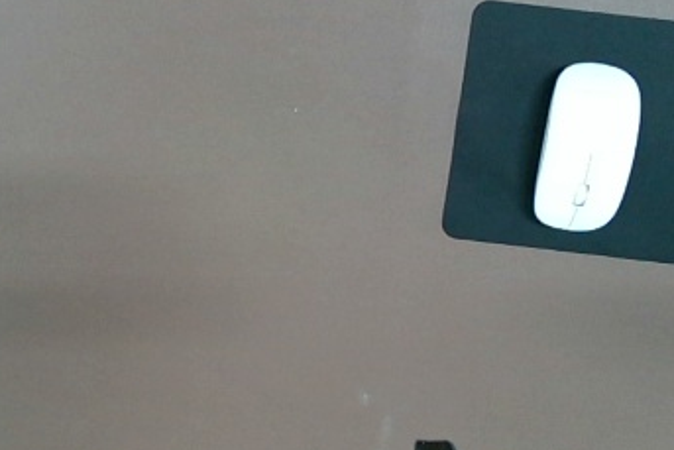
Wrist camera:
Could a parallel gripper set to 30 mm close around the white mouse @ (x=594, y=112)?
No

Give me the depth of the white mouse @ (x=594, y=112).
0.490 m

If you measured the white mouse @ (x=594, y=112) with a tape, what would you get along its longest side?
0.110 m

